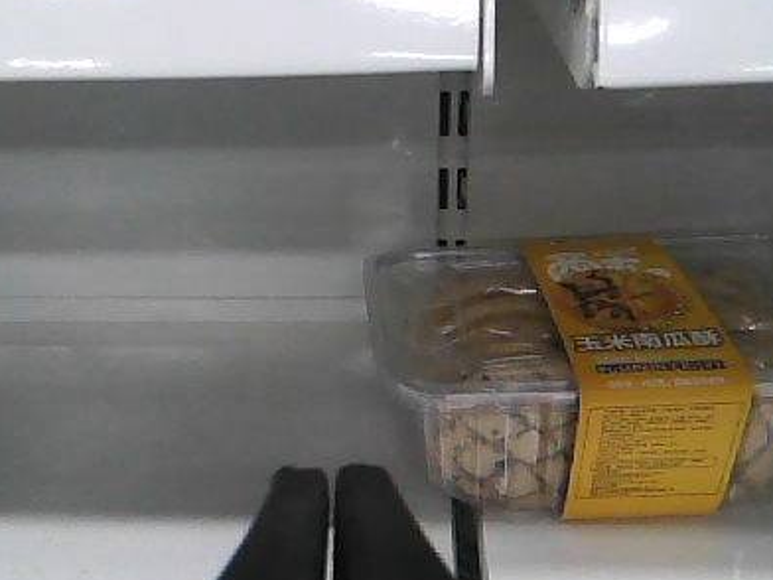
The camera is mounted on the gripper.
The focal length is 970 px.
Quick one: depth of the yellow label?
Answer:
16.1 inches
